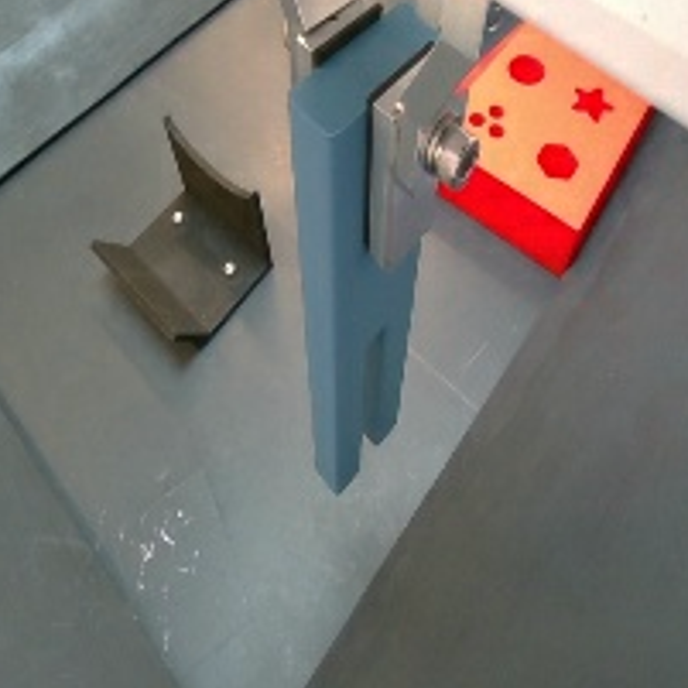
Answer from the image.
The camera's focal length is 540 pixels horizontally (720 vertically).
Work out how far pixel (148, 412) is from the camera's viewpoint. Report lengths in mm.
It's roughly 439 mm from the lens.
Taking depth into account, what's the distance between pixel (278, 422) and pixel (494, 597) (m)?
0.200 m
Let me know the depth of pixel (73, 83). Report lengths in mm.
Estimated at 587 mm.
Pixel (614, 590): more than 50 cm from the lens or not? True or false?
False
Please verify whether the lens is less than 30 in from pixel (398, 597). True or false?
True
